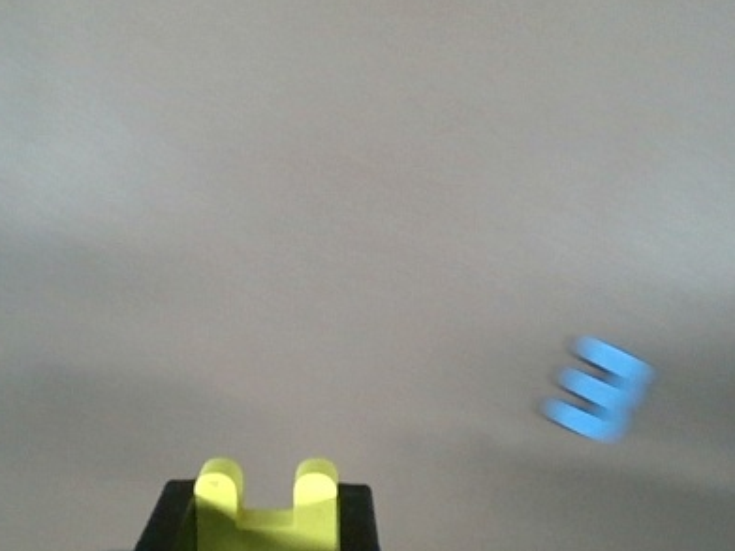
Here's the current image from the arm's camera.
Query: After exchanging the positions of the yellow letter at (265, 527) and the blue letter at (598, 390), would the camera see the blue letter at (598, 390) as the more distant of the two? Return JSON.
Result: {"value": "no"}
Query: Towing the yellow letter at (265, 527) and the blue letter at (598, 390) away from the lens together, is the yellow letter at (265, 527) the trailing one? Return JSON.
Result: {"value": "yes"}
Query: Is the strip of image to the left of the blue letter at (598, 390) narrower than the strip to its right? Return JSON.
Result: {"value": "no"}
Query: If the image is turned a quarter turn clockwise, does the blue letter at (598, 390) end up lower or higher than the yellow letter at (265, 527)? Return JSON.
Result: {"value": "lower"}
